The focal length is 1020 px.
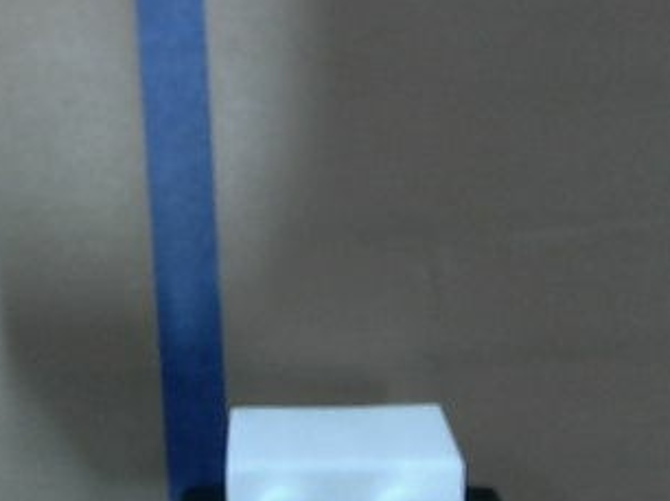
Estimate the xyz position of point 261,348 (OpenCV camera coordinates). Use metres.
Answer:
(-0.012, 0.016, 0.166)

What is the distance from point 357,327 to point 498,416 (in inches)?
1.10

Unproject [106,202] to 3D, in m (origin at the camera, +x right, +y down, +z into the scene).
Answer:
(-0.036, -0.008, 0.158)

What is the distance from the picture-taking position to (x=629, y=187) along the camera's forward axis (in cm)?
16.2

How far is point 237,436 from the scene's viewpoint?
14.9 cm

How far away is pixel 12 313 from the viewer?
0.162 m

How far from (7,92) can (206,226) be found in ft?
0.122

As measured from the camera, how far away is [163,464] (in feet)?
0.559

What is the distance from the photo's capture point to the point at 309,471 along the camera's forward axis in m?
0.141

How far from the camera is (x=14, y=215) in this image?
0.158 metres

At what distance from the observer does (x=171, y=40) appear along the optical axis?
0.498ft

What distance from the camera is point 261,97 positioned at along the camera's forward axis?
0.508 feet

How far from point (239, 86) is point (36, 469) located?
0.073 m

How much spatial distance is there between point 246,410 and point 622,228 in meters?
0.065

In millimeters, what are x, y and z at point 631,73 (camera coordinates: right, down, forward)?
(45, -27, 157)

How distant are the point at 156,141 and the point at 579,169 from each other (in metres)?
0.066

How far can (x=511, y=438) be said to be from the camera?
172 mm

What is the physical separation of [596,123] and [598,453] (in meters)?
0.055
